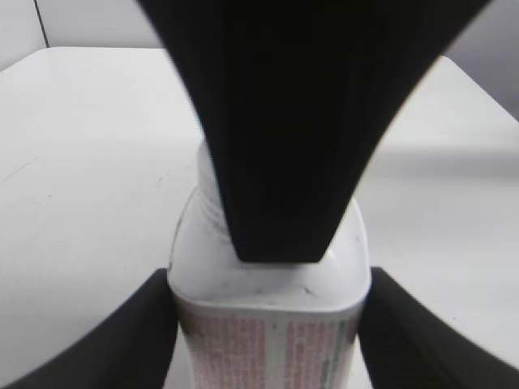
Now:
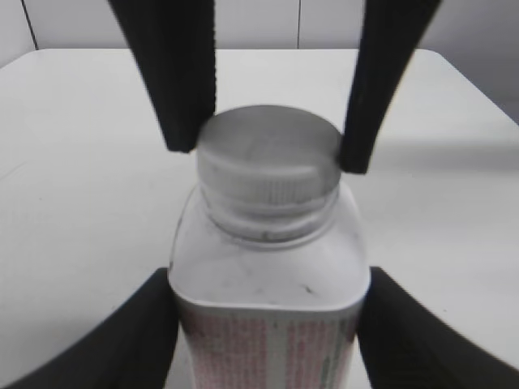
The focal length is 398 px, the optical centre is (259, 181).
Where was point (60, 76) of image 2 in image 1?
[70, 74]
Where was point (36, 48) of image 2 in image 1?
[47, 45]
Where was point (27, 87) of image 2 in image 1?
[37, 85]
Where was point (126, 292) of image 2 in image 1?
[131, 290]
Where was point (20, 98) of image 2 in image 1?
[30, 95]
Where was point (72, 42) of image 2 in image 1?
[82, 41]
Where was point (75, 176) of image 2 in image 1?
[84, 173]
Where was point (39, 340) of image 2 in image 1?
[46, 334]
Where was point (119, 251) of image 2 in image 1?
[126, 249]
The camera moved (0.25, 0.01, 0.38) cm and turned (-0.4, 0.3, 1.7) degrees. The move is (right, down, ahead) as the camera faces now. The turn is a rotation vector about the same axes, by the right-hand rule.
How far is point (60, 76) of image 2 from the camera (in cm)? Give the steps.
Same point in image 1: (70, 74)
Lens distortion: small
Corrected for the turn = (70, 74) rotated by (0.4, -0.3, -1.7) degrees = (64, 76)
Parallax in x = 64 - 60 = 4 px, too small to triangulate
Depth ≈ 50.5 cm
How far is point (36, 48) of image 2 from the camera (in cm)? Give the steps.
Same point in image 1: (47, 45)
Lens distortion: small
Corrected for the turn = (47, 45) rotated by (0.4, -0.3, -1.7) degrees = (40, 48)
Parallax in x = 40 - 36 = 4 px, too small to triangulate
Depth ≈ 60.9 cm
